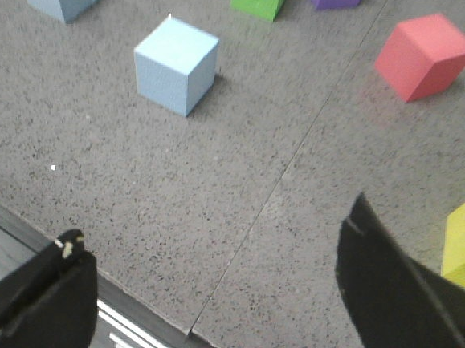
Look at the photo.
Please say which is closer to the gripper's fingertips: the red cube located at (x=421, y=59) or the yellow cube located at (x=453, y=264).
A: the red cube
B: the yellow cube
B
In terms of the image's left and right, which way does the blue block located at (x=177, y=57) go to reach the red cube located at (x=421, y=59)?
A: left
B: right
B
In this photo, which way must the blue block located at (x=177, y=57) travel vertically to reach the yellow cube located at (x=453, y=264): up or down?
A: up
B: down
B
